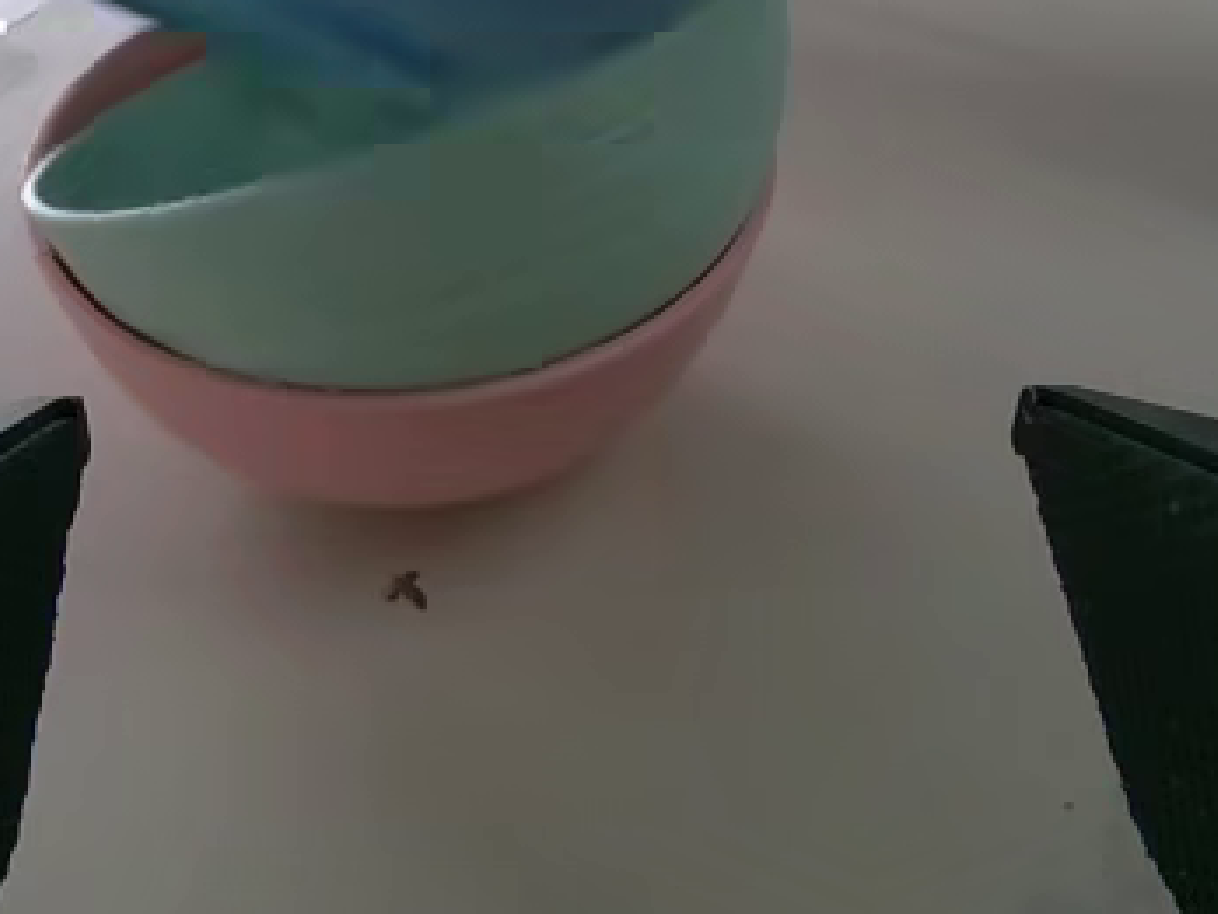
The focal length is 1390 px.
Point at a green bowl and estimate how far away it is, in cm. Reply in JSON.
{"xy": [309, 239], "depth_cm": 17.6}
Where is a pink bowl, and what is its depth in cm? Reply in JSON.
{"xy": [488, 435], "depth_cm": 19.7}
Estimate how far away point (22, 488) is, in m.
0.089
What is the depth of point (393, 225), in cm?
17.5
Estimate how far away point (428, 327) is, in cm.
18.4
